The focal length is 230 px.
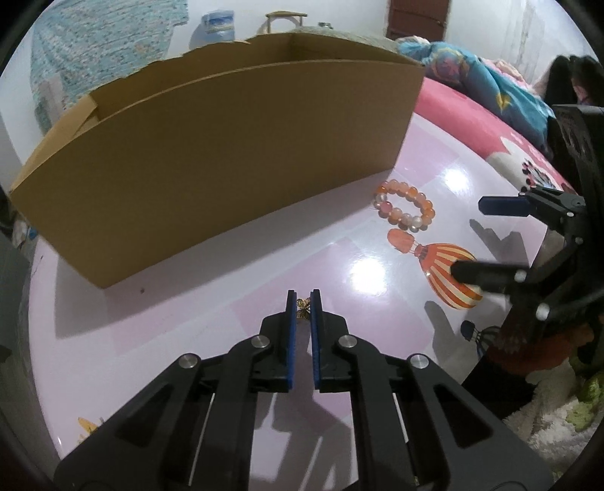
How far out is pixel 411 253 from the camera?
0.161 meters

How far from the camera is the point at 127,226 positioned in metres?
0.111

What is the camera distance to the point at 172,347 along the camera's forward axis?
0.110 metres

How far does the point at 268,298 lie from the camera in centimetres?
13.3

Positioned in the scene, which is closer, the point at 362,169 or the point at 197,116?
the point at 197,116

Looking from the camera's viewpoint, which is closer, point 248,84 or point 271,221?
point 248,84

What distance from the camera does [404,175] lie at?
0.696ft

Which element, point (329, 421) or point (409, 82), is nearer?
point (329, 421)

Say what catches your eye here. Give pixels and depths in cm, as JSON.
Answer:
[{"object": "pink table", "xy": [211, 340], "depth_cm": 11.4}, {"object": "open cardboard box", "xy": [227, 166], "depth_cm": 12.3}]

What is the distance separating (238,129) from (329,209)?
0.318 feet

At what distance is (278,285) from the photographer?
0.142 m

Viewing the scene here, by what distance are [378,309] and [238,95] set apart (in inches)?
5.70

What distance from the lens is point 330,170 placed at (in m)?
0.173

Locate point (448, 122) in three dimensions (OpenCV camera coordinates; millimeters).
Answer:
(216, -178, 264)

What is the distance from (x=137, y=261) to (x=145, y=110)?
109 mm

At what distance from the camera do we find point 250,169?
134 millimetres

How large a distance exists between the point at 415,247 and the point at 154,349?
0.648 ft

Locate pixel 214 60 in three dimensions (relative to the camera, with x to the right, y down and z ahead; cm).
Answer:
(-10.6, -21.3, 19.5)
